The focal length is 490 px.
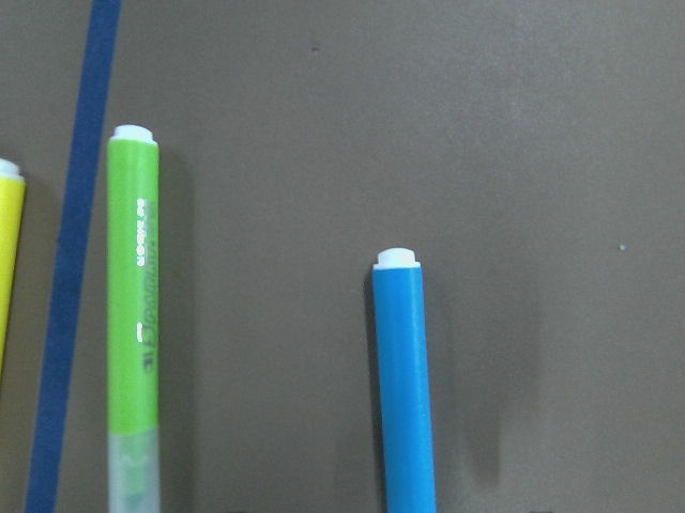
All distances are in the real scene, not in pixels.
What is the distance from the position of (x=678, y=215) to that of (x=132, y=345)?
18.8 cm

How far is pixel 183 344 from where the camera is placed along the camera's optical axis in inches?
6.64

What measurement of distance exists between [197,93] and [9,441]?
13.6 centimetres

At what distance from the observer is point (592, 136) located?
17.1cm

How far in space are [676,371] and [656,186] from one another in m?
0.064

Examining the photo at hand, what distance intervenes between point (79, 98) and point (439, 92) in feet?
0.411

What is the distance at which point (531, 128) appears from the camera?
171 millimetres

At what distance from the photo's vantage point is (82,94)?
172mm

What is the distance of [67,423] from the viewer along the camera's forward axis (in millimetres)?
167

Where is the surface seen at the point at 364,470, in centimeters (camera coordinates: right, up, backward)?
(0.7, -7.3, -16.7)

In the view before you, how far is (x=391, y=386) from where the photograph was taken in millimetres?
157

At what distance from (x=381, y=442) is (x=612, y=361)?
3.29 inches

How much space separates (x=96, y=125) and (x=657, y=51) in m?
0.198

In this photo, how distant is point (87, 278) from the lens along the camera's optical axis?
169mm

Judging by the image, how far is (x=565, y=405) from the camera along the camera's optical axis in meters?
0.168

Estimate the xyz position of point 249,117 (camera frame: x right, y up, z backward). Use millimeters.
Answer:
(-32, 48, -172)

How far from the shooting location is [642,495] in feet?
0.546

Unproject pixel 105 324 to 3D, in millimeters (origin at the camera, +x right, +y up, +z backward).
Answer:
(-81, -24, -168)
